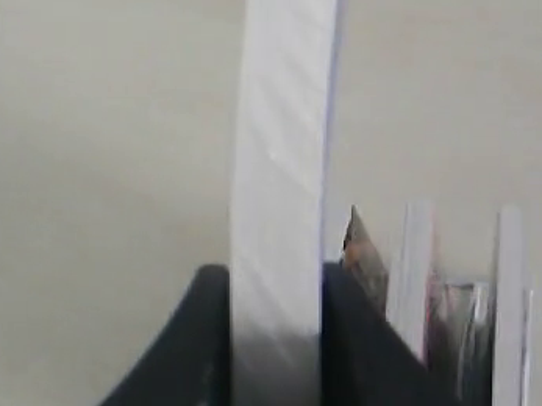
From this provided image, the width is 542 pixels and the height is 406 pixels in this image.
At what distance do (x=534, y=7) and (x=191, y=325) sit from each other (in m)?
0.623

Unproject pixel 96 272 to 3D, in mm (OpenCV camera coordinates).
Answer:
(-143, 56, 643)

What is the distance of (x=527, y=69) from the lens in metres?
0.624

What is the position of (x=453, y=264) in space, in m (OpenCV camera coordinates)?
(0.134, 0.045, 0.575)

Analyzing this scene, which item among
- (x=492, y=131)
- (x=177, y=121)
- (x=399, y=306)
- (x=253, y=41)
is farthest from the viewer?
(x=177, y=121)

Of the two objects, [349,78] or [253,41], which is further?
[349,78]

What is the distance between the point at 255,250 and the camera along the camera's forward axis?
0.305 ft

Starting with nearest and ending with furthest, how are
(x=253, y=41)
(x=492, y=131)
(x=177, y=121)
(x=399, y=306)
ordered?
(x=253, y=41)
(x=399, y=306)
(x=492, y=131)
(x=177, y=121)

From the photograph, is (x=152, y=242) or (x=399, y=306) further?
(x=152, y=242)

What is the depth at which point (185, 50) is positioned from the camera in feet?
2.346

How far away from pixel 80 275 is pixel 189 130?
15.2 centimetres

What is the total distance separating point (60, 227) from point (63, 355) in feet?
0.361

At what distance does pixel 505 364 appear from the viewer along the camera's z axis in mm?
339

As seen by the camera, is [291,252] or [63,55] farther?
[63,55]

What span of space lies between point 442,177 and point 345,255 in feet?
0.818

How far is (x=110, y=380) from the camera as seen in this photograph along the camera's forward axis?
603 millimetres

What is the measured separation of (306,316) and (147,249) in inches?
21.90

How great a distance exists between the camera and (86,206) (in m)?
0.671

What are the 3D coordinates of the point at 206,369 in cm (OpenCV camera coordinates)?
(-0.7, 1.9, 9.0)

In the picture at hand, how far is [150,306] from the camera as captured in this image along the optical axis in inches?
24.37

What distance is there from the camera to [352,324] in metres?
0.100

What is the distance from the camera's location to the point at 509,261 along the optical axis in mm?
356

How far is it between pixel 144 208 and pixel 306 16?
1.901 ft
